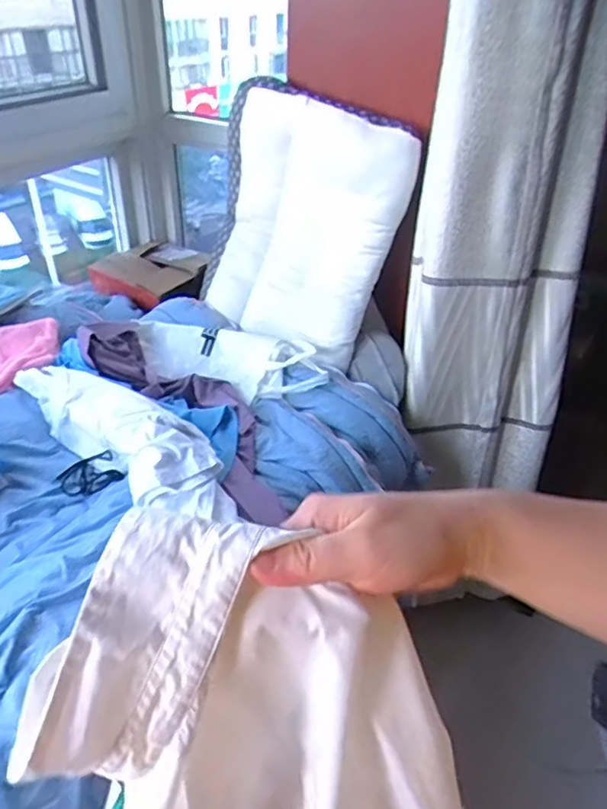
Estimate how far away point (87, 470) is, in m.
1.043
